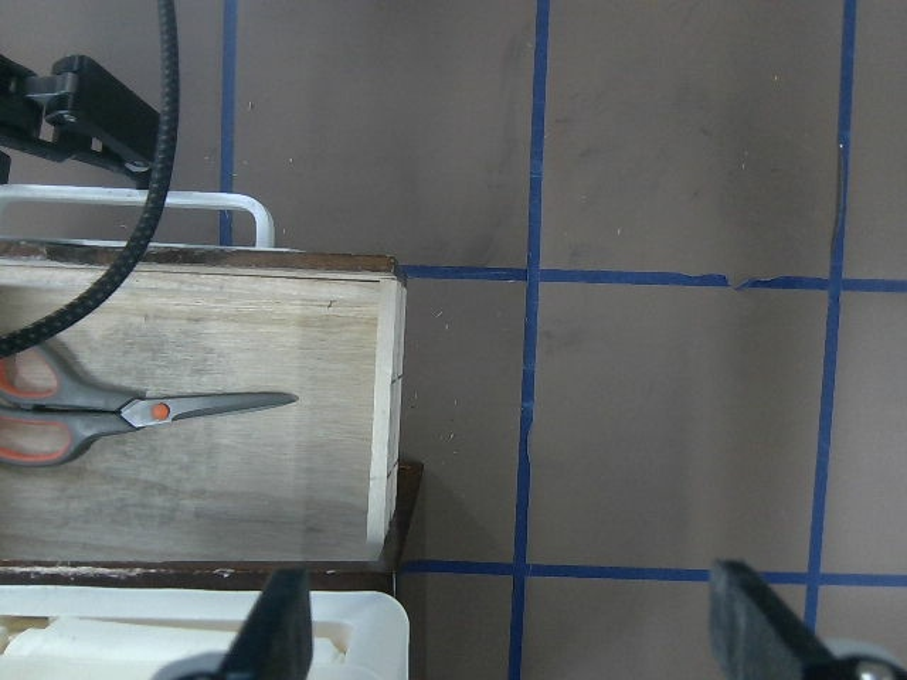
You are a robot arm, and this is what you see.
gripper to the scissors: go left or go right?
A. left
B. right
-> A
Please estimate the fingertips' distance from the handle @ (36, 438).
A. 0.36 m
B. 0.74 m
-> A
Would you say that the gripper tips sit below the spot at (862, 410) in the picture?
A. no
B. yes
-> B
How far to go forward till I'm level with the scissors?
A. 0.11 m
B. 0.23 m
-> B
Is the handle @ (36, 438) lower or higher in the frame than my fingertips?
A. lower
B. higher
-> B
